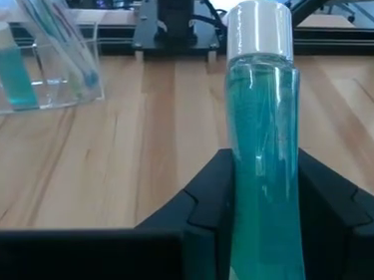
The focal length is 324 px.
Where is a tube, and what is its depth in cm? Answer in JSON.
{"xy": [259, 171], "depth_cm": 9.0}
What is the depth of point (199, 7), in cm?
54.6
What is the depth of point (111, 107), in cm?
37.9
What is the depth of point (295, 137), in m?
0.096
